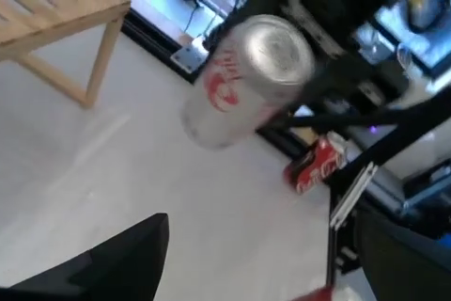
Gripper needs to face the held can seen at [242, 80]. What's the shift across and up/down (m)?
Answer:
left 0.003 meters and up 0.044 meters
By how much should the gripper move forward to bring its tips level with the held can seen at [242, 80] (m)?
Answer:
0.114 meters
